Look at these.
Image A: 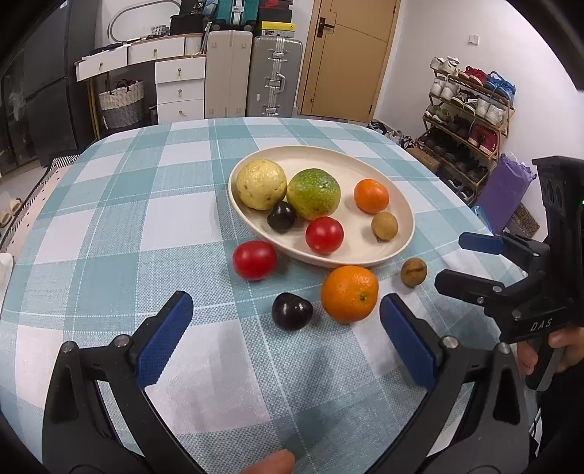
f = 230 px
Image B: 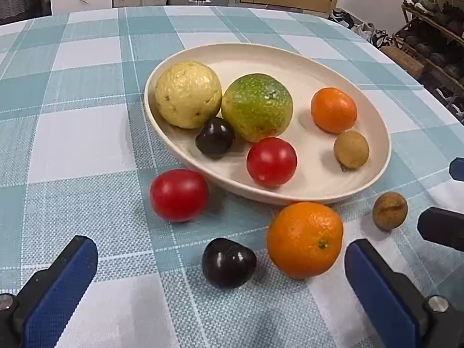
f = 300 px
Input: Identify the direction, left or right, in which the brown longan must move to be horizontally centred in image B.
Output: left
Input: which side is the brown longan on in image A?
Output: right
